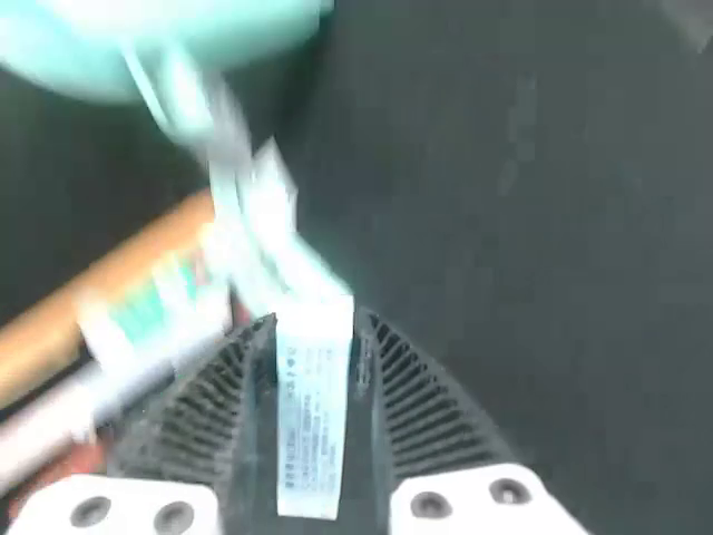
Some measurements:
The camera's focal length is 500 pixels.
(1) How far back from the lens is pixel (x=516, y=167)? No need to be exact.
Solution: From the look of it, pixel (x=516, y=167) is 300mm from the camera.
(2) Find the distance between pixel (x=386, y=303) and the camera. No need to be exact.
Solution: Looking through the camera, pixel (x=386, y=303) is about 263mm away.
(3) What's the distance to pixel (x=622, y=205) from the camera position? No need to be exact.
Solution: The camera is separated from pixel (x=622, y=205) by 310mm.
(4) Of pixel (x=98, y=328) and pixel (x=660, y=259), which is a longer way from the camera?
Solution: As for pixel (x=98, y=328) and pixel (x=660, y=259), the farther away is pixel (x=660, y=259).
